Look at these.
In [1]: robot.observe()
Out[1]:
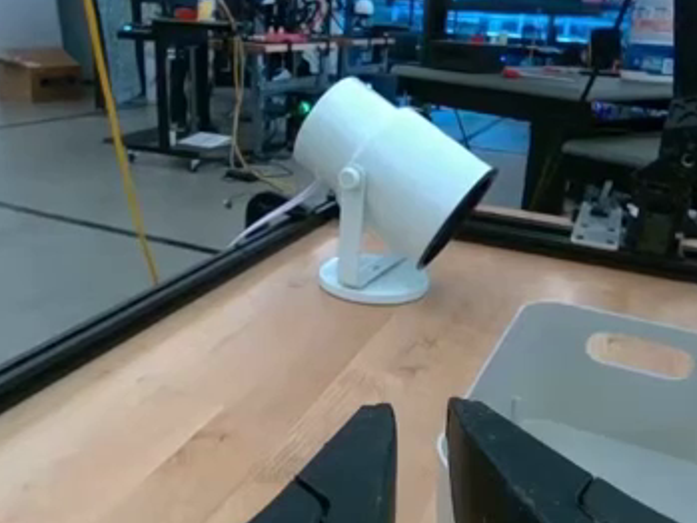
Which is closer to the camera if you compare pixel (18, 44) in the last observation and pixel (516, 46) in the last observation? It looks like pixel (516, 46) in the last observation is nearer.
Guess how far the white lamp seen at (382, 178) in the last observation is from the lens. It's roughly 0.533m from the lens.
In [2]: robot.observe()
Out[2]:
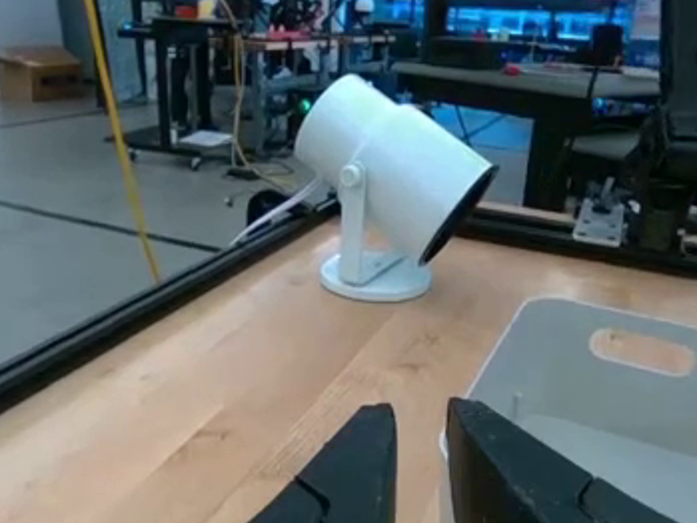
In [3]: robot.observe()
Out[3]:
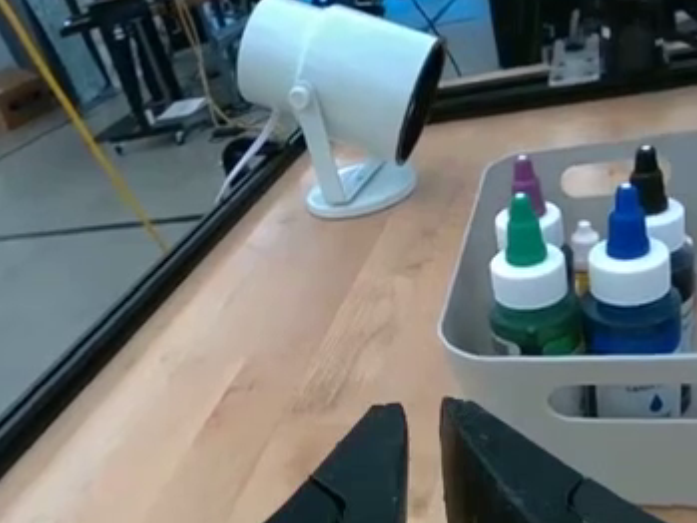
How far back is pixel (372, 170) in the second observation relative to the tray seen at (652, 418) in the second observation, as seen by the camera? Approximately 0.155m.
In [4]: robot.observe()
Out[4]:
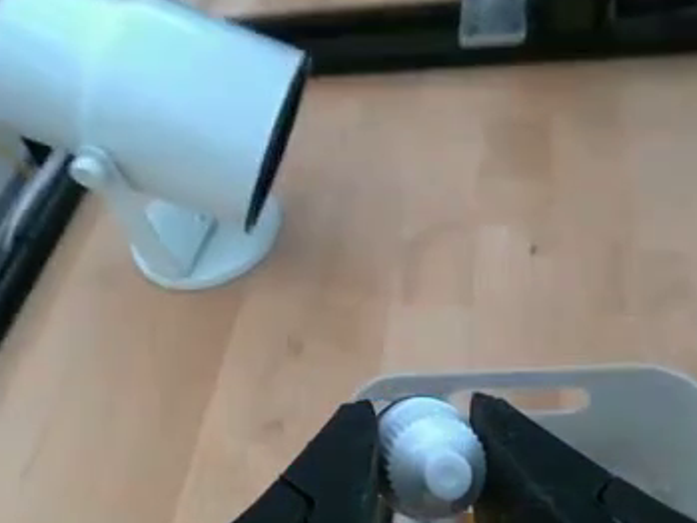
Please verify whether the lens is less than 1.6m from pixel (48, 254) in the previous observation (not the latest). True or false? False
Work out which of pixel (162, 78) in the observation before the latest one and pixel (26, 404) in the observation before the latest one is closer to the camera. Looks like pixel (26, 404) in the observation before the latest one.
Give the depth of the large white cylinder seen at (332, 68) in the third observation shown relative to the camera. That's 0.521m.
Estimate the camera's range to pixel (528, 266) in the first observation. Approximately 0.681m.
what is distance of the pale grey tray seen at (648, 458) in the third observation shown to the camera Close to 0.234m.
